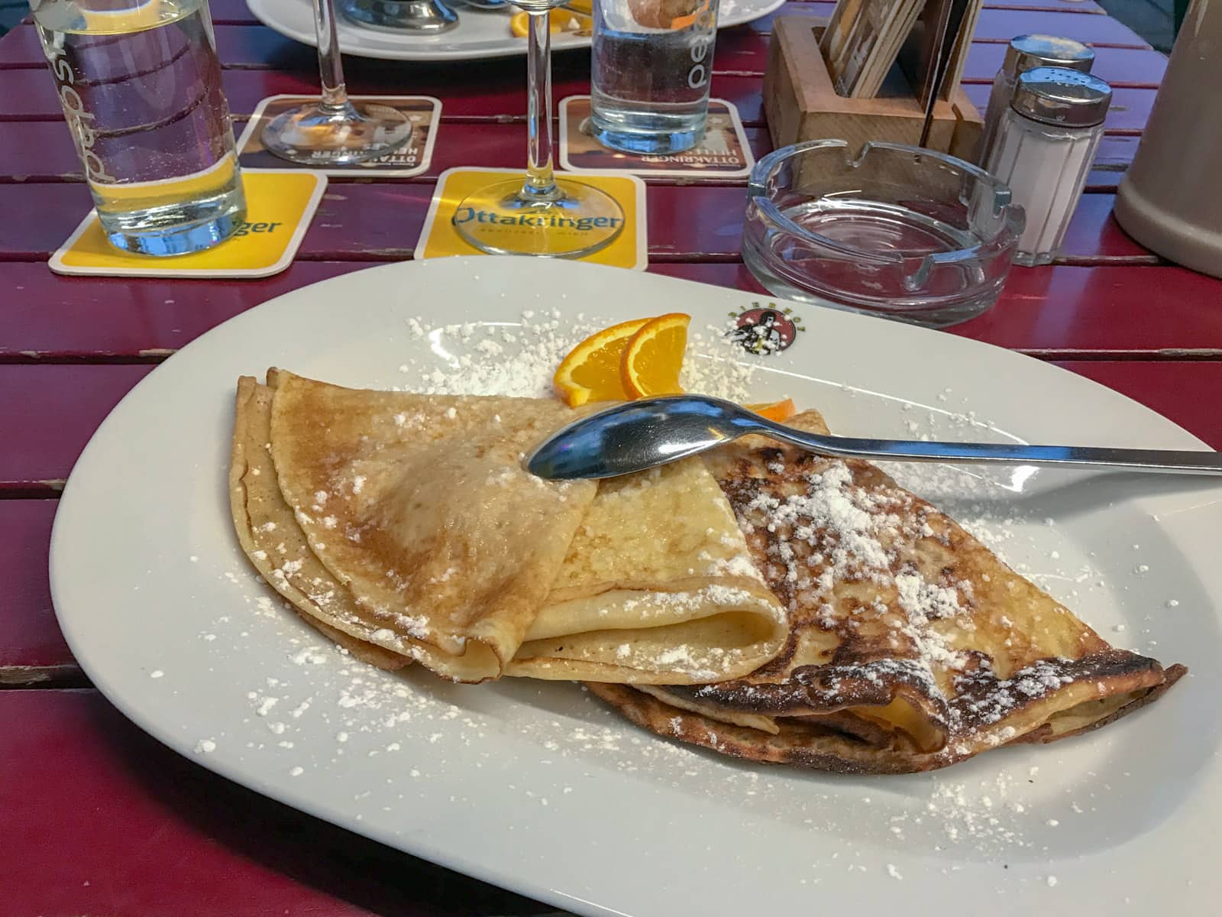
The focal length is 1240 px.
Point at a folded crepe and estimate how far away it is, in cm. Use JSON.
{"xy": [887, 633], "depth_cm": 33.4}
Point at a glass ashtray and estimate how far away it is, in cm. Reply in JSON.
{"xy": [880, 230], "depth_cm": 51.1}
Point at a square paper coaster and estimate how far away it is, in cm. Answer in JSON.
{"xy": [225, 260], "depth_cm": 46.4}
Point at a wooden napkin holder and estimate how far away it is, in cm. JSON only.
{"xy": [845, 116], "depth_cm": 51.3}
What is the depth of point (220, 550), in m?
0.341
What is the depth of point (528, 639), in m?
0.329
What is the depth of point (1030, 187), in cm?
48.4
